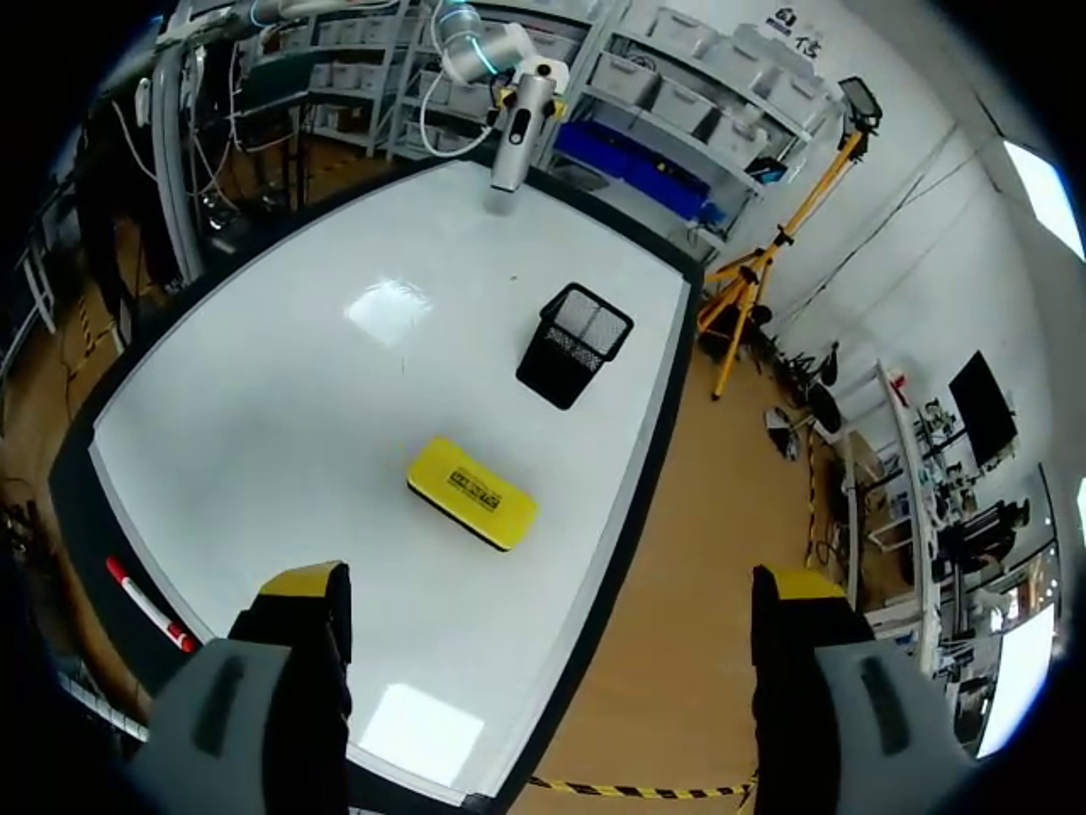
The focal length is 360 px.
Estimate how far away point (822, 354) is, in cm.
216.6
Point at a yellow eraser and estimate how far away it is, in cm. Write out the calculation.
Position in the image: (453, 483)
Opposite edges: (419, 457), (526, 532)
Size in pixels = √((526 − 419)² + (532 − 457)²) = 131 px
True size ≈ 10.8 cm
Distance from the camera = focal length × true size ÷ size in pixels = 360 × 10.8 ÷ 131 = 29.7 cm
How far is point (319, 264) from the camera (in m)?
0.373
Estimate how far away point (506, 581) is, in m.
0.280
